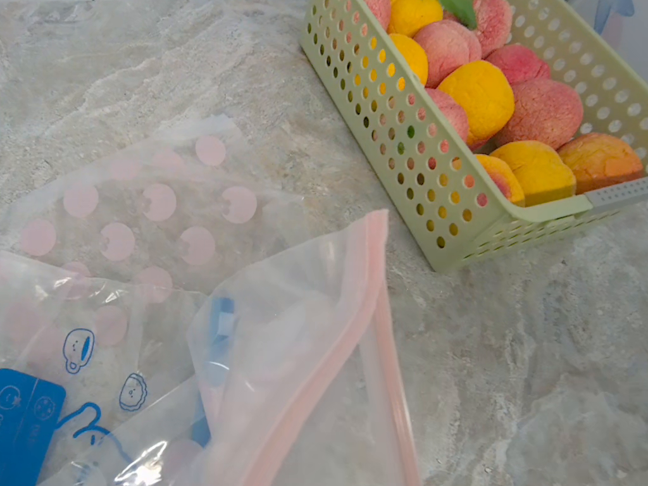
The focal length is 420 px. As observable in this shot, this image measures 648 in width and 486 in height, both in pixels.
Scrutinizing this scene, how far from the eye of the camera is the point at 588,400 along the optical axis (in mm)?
352

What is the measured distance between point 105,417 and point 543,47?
496mm

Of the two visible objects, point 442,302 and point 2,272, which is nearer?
point 2,272

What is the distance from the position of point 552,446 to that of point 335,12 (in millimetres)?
358

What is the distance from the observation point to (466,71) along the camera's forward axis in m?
0.411

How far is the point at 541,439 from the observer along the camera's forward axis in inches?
12.57

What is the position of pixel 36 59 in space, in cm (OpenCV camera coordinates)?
(-24.5, -14.9, 33.8)

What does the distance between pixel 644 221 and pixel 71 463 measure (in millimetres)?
531

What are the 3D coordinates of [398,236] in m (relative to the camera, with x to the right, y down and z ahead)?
(0.056, -0.003, 0.376)

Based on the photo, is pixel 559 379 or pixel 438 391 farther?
pixel 559 379

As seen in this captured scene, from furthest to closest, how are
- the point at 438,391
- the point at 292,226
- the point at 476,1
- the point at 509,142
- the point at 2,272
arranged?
the point at 476,1 → the point at 509,142 → the point at 292,226 → the point at 438,391 → the point at 2,272

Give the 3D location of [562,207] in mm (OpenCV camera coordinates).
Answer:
(142, -18, 317)

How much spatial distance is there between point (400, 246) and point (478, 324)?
0.257 feet

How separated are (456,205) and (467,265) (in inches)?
2.58

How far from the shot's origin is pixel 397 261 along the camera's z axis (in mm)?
360

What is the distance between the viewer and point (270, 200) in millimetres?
345

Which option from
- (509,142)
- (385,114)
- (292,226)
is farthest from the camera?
(509,142)

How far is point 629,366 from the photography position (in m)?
0.384

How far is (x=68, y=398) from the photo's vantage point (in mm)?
211

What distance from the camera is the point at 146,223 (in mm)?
288

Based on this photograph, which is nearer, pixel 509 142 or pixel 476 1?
pixel 509 142

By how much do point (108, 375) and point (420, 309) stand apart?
0.747 feet

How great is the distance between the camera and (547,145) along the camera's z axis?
15.99 inches
